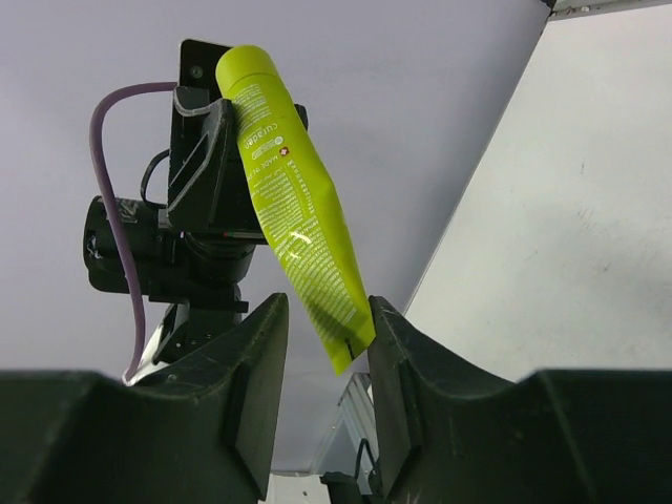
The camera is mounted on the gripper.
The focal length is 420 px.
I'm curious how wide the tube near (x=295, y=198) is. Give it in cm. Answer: roughly 3.2 centimeters
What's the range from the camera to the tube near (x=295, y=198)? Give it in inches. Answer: roughly 6.0 inches
